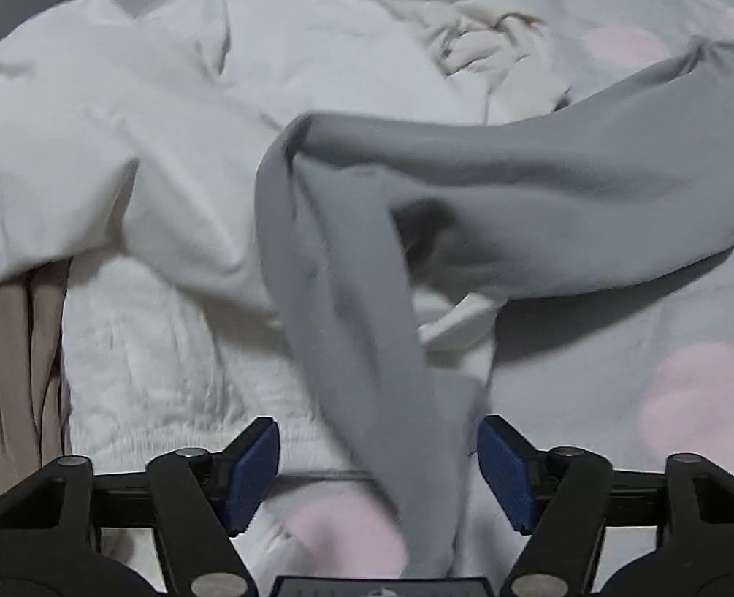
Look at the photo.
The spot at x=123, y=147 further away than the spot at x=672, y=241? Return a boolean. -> false
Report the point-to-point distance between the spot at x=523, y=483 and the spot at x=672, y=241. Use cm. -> Approximately 20 cm.
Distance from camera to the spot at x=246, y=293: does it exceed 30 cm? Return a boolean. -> false
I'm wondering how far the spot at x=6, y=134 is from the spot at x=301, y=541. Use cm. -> Straight line: 24 cm.
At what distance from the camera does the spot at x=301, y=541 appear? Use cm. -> Close to 22 cm.
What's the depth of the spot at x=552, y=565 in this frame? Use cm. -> About 7 cm.
